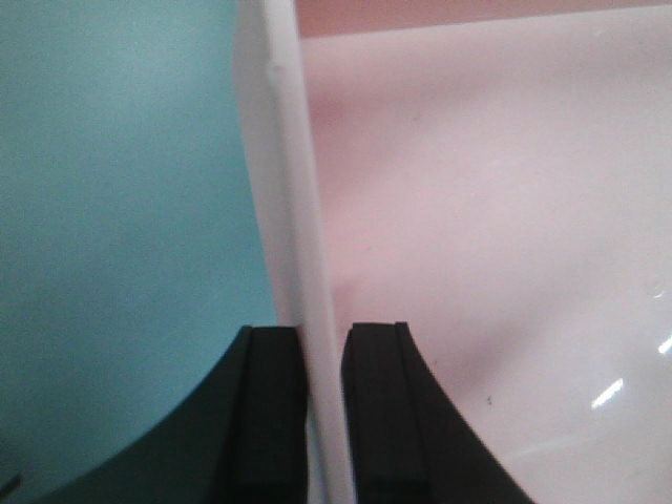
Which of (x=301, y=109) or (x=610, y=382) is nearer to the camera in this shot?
(x=301, y=109)

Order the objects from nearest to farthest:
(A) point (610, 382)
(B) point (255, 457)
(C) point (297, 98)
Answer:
(B) point (255, 457) → (C) point (297, 98) → (A) point (610, 382)

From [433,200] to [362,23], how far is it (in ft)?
0.236

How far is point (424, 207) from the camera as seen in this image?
201mm

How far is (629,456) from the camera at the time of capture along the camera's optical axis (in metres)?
0.233

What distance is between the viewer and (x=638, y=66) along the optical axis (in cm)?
21.9

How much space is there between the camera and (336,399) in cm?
9.1

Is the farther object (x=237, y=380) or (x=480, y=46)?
(x=480, y=46)

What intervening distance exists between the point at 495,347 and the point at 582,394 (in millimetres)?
48

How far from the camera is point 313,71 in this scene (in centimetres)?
20.4

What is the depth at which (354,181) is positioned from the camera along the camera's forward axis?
19.4cm

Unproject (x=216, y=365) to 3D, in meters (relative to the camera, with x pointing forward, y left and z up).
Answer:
(0.094, 0.020, -0.025)

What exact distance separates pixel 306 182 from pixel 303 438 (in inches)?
3.75

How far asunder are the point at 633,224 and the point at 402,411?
0.615 ft

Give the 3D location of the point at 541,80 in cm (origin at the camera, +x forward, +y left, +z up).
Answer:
(20.9, -8.6, 6.0)

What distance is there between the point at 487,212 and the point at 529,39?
7.2 centimetres

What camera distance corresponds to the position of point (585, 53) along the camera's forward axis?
214 millimetres

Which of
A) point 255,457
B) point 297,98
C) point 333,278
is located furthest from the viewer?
point 333,278

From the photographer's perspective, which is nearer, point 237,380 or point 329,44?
point 237,380

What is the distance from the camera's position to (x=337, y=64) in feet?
0.655

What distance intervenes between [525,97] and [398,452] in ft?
0.568

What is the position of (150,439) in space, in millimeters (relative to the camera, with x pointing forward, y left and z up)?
(74, 25, -30)

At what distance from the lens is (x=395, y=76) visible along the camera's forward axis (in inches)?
7.72
